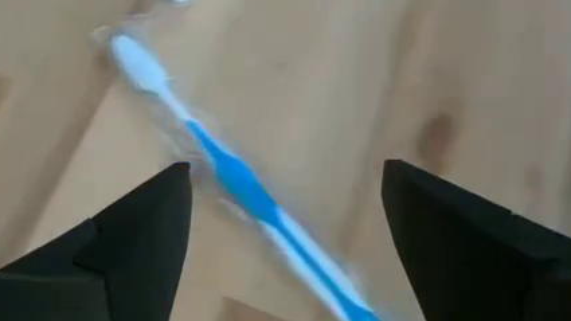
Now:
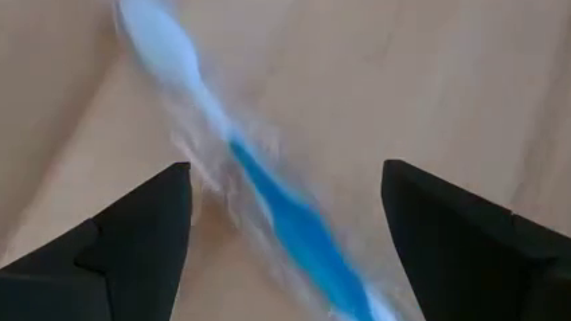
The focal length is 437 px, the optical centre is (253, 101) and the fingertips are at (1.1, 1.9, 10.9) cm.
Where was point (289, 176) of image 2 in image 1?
[228, 144]
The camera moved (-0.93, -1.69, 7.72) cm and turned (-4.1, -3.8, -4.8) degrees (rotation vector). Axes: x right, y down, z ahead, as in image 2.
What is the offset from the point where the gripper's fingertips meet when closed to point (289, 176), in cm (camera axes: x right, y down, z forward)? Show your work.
Same point in image 1: (228, 144)
Lens distortion: small
Corrected for the turn = (228, 144) rotated by (4.1, 3.8, 4.8) degrees = (255, 112)
Shift in y = 112 - 176 = -64 px
Pixels from centre = 112 - 101 = 11 px
Depth = (focal length * move down - pixels from centre * move ahead) / shift = (437 * (-1.69) - 11 * 7.72) / (-64) = (-738.53 - 84.92) / (-64) = -823.45 / (-64) = 12.9 cm
Right of the camera = (x - centre x) * depth / focal length = (289 - 253) * 12.9 / 437 = 1.1 cm
Down from the camera = (y - centre y) * depth / focal length = (176 - 101) * 12.9 / 437 = 2.2 cm
From the fingertips = (right, down, depth) - fingertips = (1.1, 2.2, 12.9) - (1.1, 1.9, 10.9) = (0.0, 0.3, 2.0) cm
Is that point where the fingertips would close? no
